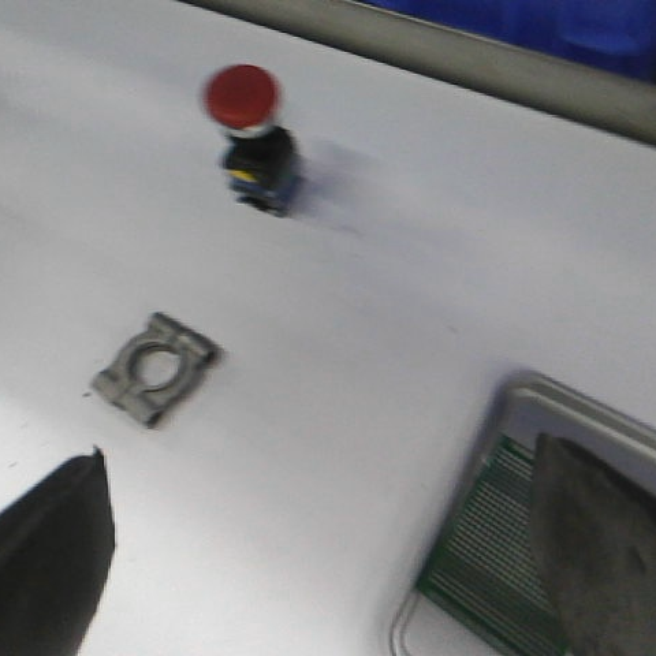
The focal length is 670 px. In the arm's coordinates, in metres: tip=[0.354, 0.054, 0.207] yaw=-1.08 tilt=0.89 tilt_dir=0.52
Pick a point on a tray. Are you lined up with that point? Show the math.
Tray: pixel (530, 402)
Going straight down, the gripper lands at: (343, 623)
Gap right in the picture: about 0.092 m
Gap up in the picture: about 0.092 m
Picture right, in the arm's axes = (cos(yaw), sin(yaw)) = (cos(-1.08), sin(-1.08)) = (0.471, -0.882)
Picture up, in the arm's axes = (-sin(yaw), cos(yaw)) = (0.882, 0.471)
Move = gap right * picture right + gap up * picture up = 0.092 * (0.471, -0.882) + 0.092 * (0.882, 0.471) = (0.124, -0.038) m
Goal = tip + move = (0.354, 0.054) + (0.124, -0.038) = (0.478, 0.016) m
Length of the move = sqrt(0.124^2 + (-0.038)^2) = 0.130 m
Lined up (within 0.02 m)? 0.130 >= 0.02, so no
